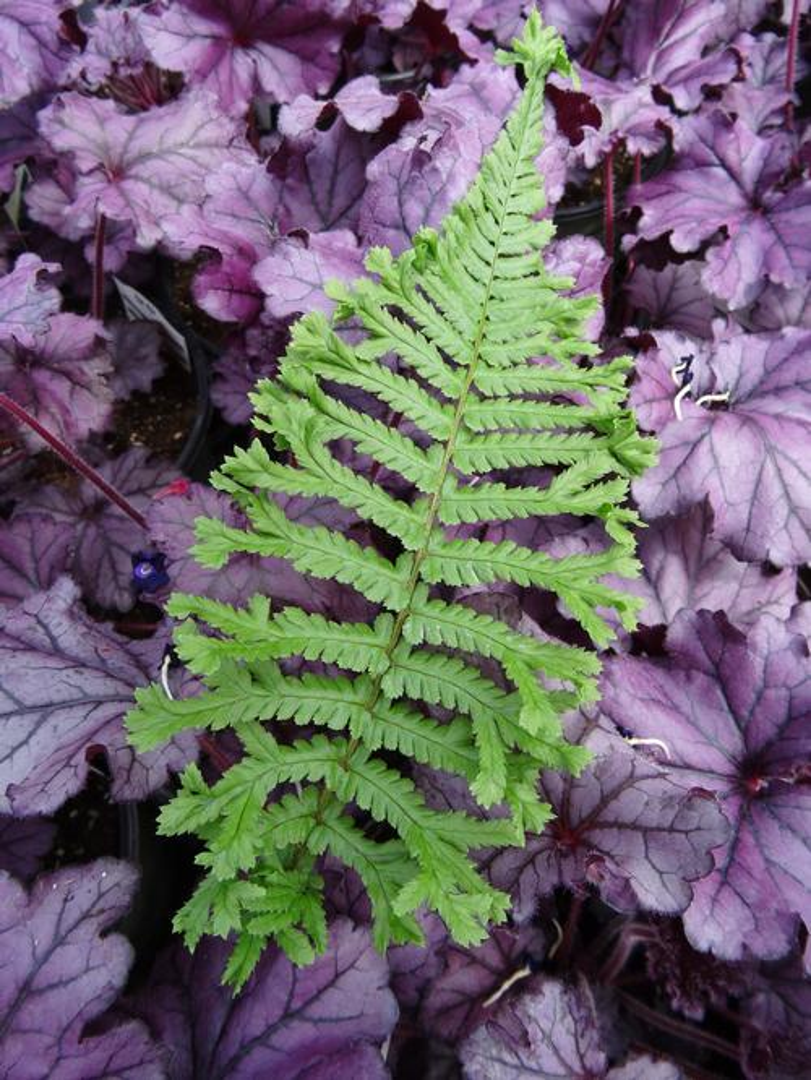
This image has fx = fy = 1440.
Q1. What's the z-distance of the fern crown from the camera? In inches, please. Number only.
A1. 20.4

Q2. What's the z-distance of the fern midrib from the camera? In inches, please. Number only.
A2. 21.0

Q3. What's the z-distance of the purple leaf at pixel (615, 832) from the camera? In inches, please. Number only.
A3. 22.5

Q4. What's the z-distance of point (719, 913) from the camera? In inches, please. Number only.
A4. 22.2

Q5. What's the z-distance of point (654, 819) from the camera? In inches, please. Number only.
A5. 22.1

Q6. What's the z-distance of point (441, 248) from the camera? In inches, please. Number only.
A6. 21.0

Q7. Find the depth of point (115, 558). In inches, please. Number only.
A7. 29.1

